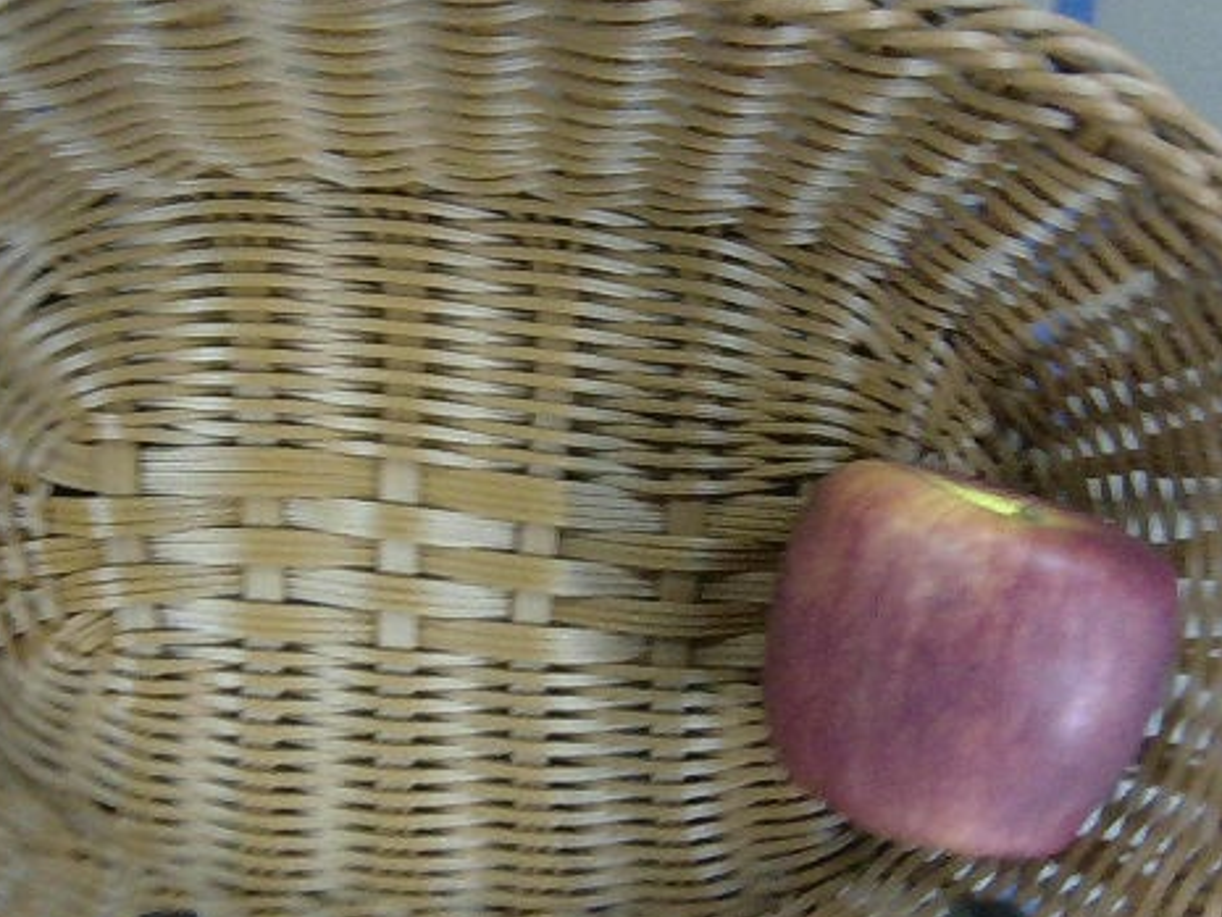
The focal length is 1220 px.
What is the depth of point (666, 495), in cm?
28.3
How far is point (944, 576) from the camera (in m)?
0.221
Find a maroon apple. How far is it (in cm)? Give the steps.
Location: (976, 637)
Endpoints: (920, 845), (1008, 491)
Size in the image = √((1008 - 920)² + (845 - 491)²) = 365 px
Physical size ≈ 6.9 cm
Depth = focal length × physical size / size in the image = 1220 × 6.9 / 365 = 23.1 cm
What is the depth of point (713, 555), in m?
0.283
